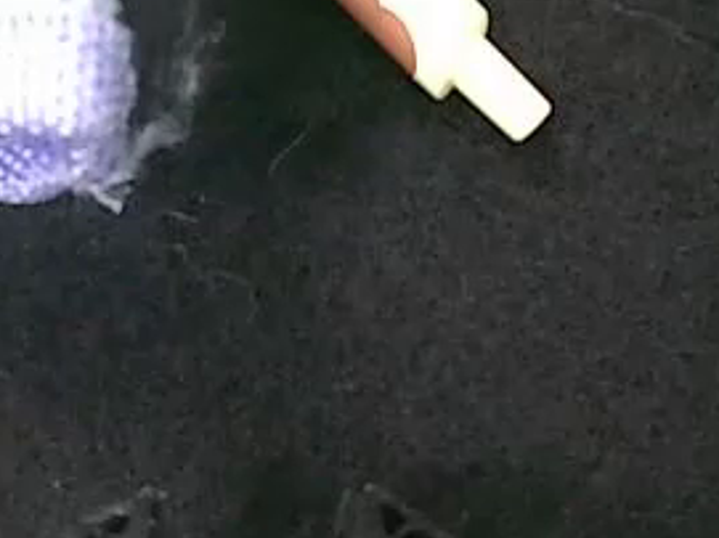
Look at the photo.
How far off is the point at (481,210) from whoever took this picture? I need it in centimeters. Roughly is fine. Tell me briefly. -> The point at (481,210) sits about 15 cm away.
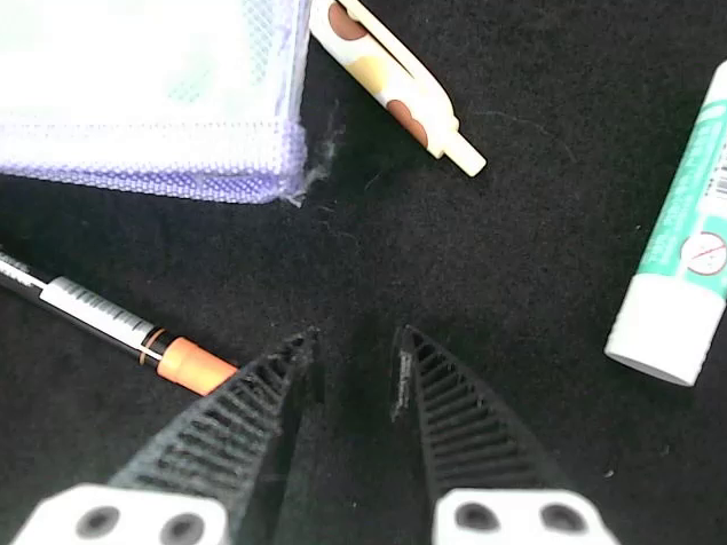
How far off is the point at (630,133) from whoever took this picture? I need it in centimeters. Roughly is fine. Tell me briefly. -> The point at (630,133) sits about 14 cm away.
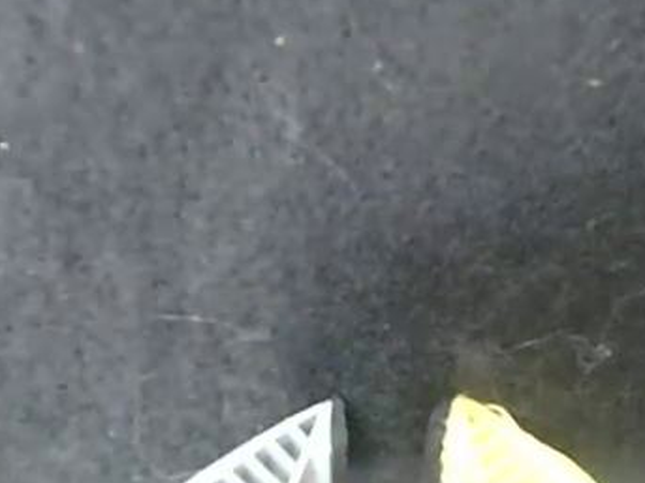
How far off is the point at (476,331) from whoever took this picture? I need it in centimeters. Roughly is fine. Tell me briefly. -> The point at (476,331) sits about 13 cm away.
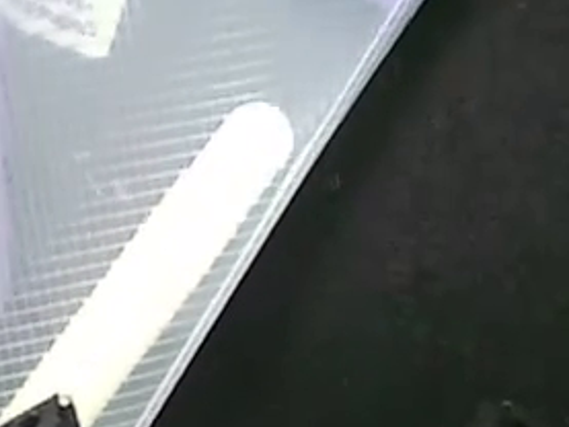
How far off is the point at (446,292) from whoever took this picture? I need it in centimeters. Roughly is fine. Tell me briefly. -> The point at (446,292) sits about 16 cm away.
